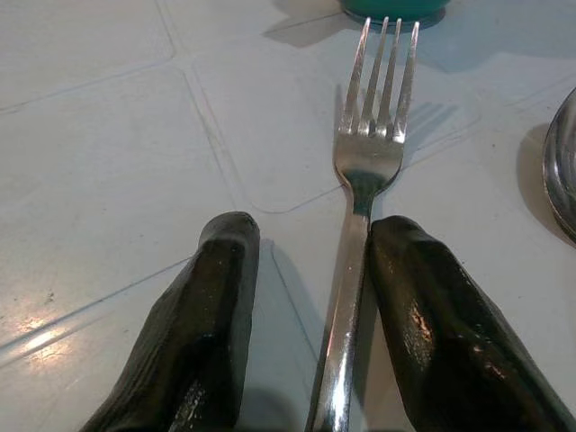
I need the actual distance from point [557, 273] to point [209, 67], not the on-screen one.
about 0.149 metres
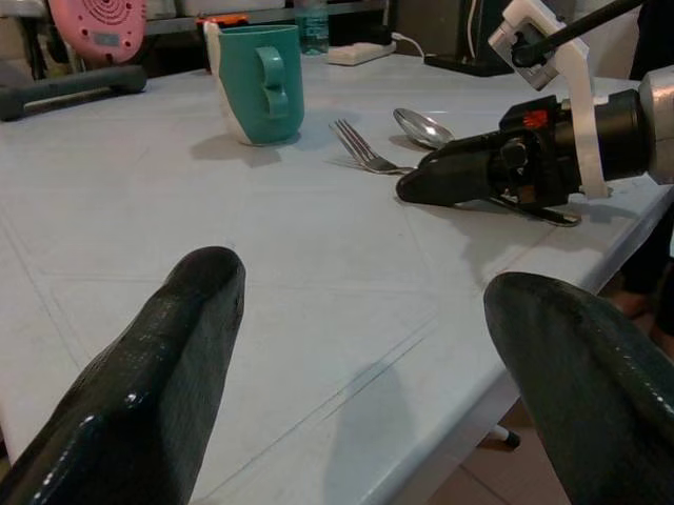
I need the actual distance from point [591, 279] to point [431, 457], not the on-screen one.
about 0.135 metres
